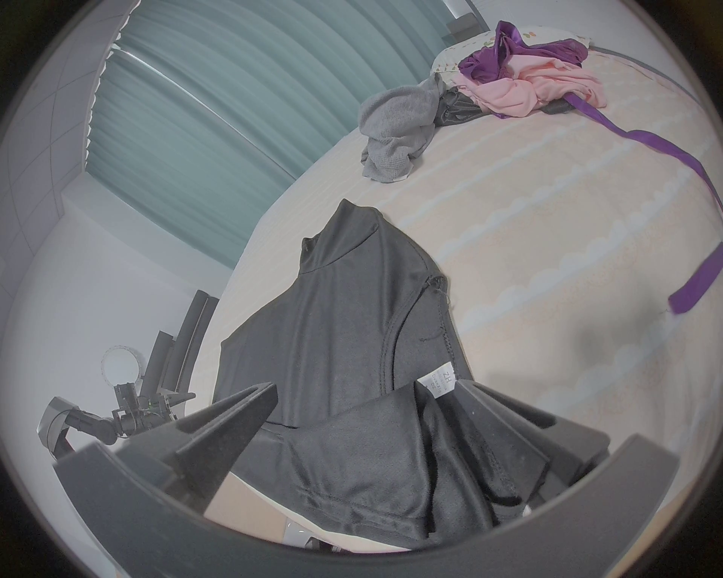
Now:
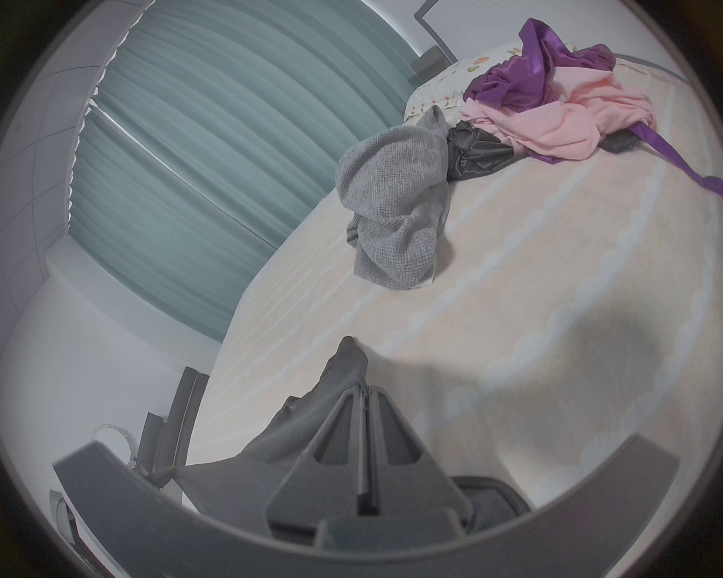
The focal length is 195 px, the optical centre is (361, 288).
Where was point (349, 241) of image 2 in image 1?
[362, 161]
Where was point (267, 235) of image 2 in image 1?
[287, 165]
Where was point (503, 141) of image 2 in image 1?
[474, 102]
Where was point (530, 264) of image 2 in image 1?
[457, 165]
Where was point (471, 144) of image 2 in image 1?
[454, 102]
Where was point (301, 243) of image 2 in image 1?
[321, 170]
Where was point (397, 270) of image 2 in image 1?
[385, 166]
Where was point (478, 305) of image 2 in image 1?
[425, 183]
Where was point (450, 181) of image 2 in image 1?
[437, 126]
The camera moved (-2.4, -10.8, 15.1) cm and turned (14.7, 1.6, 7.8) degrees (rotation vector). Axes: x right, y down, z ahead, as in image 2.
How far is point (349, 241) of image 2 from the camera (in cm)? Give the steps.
Same point in image 1: (362, 161)
Lens distortion: too large to triangulate
Estimated depth ≈ 34.6 cm
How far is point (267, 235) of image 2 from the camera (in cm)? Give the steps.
Same point in image 1: (287, 165)
Lens distortion: too large to triangulate
Estimated depth ≈ 131.1 cm
